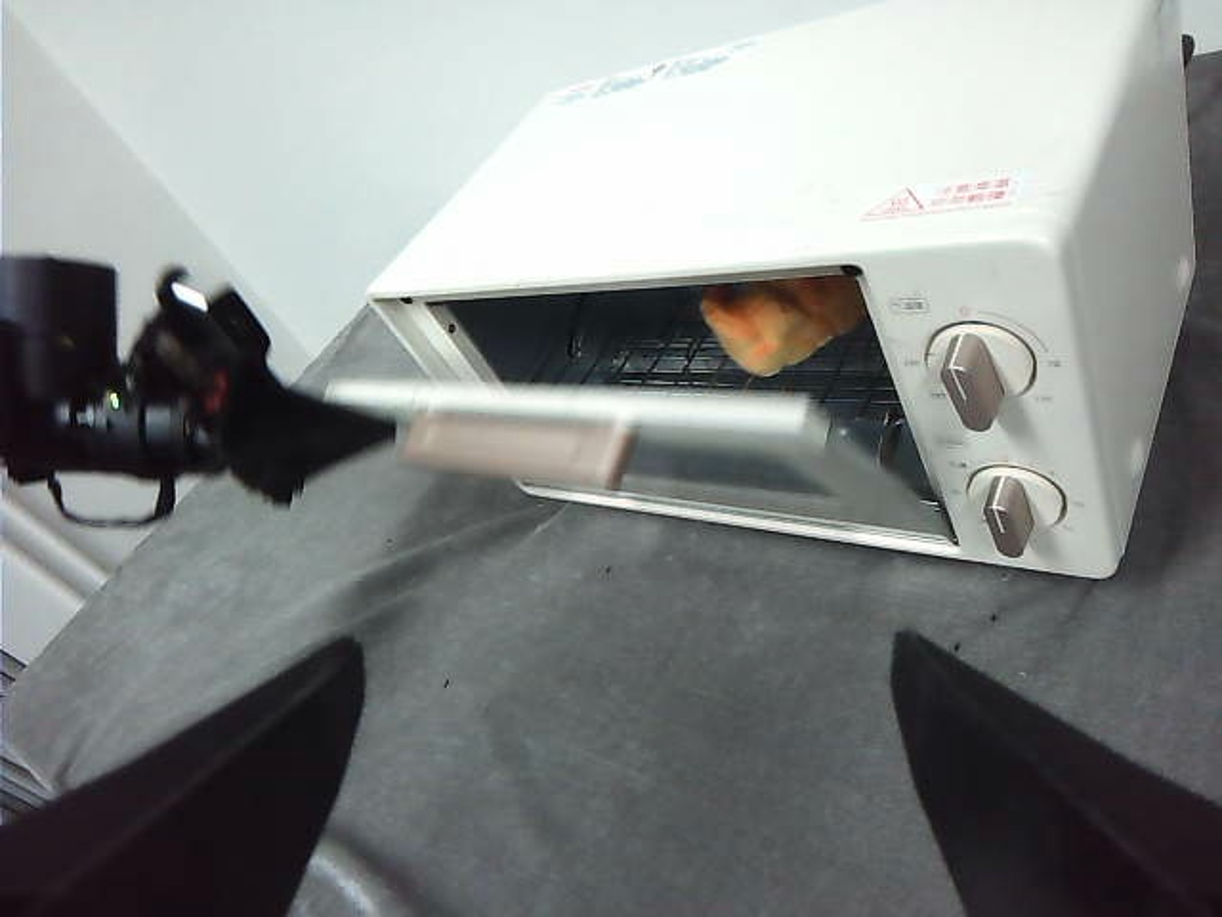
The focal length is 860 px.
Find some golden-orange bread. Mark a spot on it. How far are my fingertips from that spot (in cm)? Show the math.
Where the fingertips would meet: pixel (633, 662), depth ~ 12.3 cm
Golden-orange bread: pixel (770, 323), depth ~ 37.8 cm
Forward = object depth - fingertip depth = 37.8 - 12.3 = 25.5 cm
Right of the fingertips ~ 6.2 cm
Down from the fingertips ~ -8.8 cm
Distance = sqrt(forward**2 + right**2 + down**2) = sqrt(25.5**2 + 6.2**2 + (-8.8)**2) = 27.7 cm
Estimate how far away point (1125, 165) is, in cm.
31.1
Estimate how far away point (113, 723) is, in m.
0.650
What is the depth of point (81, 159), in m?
1.242
